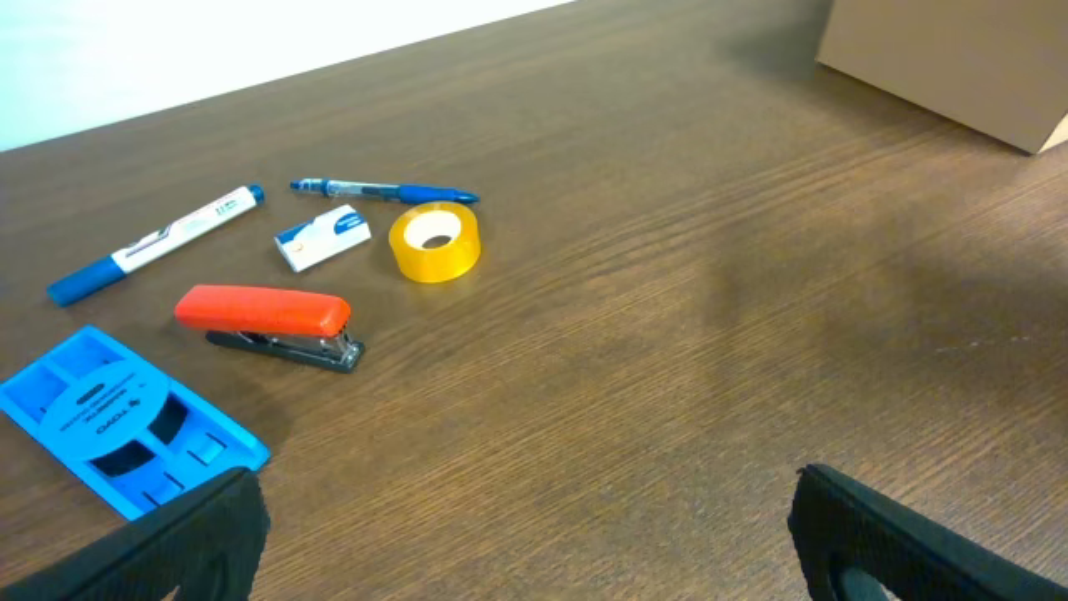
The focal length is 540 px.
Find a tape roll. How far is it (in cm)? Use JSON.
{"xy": [436, 242], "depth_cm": 32.7}
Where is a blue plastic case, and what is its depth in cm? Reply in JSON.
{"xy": [142, 439], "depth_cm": 23.4}
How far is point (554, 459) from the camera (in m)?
0.243
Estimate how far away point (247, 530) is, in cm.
9.0
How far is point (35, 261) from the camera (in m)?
0.364
